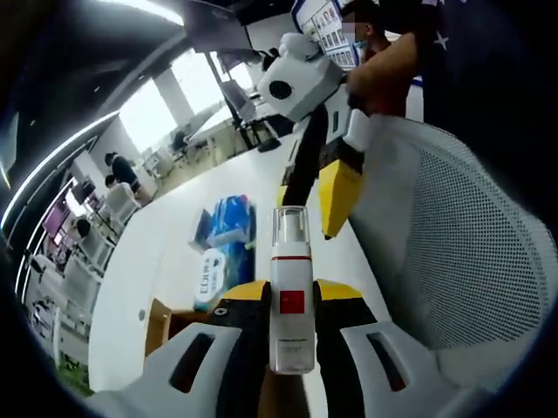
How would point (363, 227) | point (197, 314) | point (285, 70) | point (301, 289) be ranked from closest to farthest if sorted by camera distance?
point (301, 289) < point (285, 70) < point (197, 314) < point (363, 227)

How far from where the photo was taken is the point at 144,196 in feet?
9.651

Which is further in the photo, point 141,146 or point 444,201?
point 141,146

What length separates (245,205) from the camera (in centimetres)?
45.5

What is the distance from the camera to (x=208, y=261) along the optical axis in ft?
1.021

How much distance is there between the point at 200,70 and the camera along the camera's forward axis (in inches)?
138.52

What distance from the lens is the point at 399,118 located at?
7.81 inches

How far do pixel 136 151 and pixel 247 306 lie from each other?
20.795ft

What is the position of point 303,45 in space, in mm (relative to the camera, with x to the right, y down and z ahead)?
(16, -150, 130)

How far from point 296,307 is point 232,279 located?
22.8 centimetres

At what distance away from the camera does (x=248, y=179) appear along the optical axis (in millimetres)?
620

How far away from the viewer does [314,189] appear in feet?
1.523

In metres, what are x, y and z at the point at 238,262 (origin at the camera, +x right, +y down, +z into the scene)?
(-0.091, 0.115, 0.325)

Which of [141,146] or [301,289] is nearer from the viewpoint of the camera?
[301,289]

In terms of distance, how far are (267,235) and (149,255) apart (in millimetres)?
482

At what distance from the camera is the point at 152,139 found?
4.157m

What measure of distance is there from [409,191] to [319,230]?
0.663 ft

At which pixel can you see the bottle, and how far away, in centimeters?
[289,300], 9.9 centimeters
